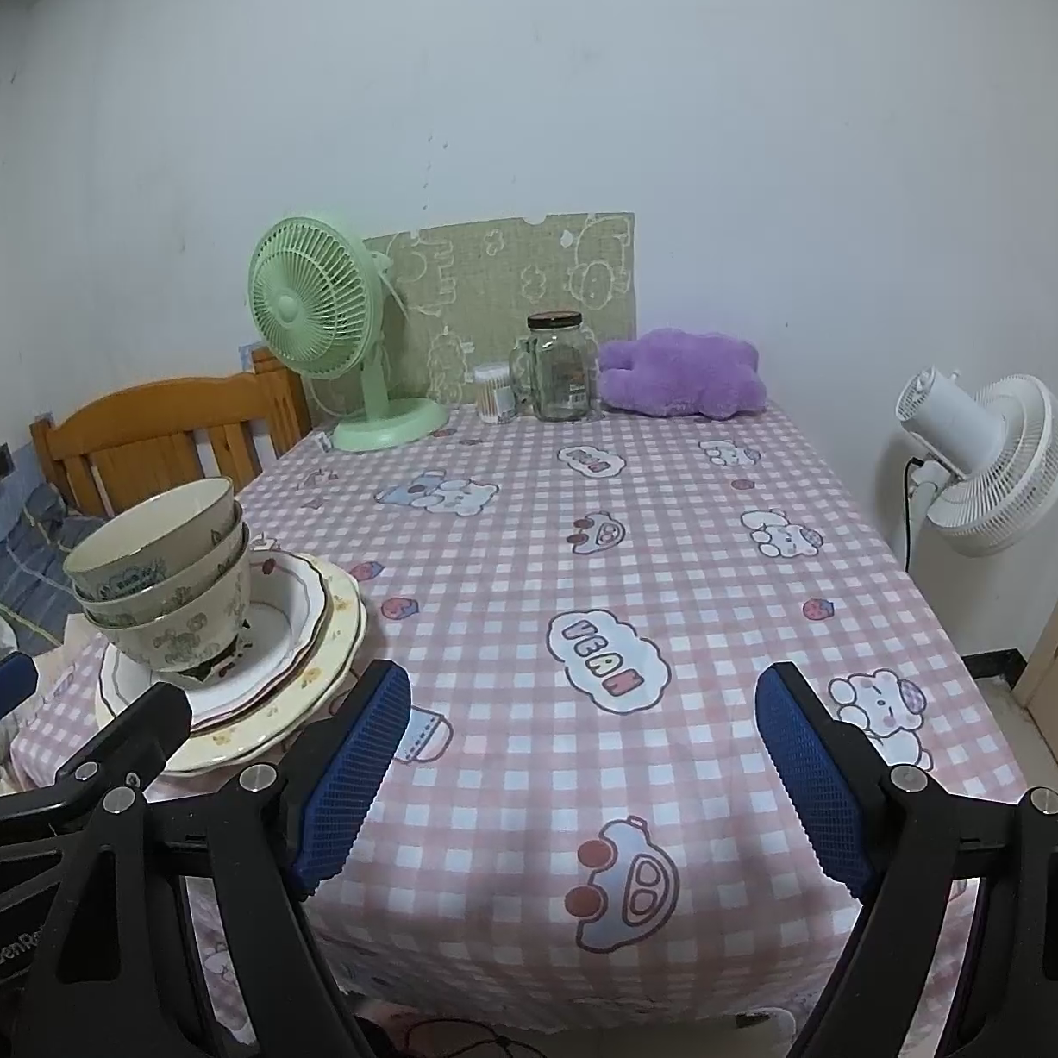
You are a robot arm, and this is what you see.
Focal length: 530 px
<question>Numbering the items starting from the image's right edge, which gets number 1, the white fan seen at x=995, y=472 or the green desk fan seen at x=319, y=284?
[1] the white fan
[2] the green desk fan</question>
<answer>[1]</answer>
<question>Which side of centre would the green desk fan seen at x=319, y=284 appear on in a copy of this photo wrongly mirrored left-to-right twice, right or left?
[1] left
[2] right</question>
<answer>[1]</answer>
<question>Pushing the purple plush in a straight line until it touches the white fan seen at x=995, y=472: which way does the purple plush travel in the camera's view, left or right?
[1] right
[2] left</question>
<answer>[1]</answer>
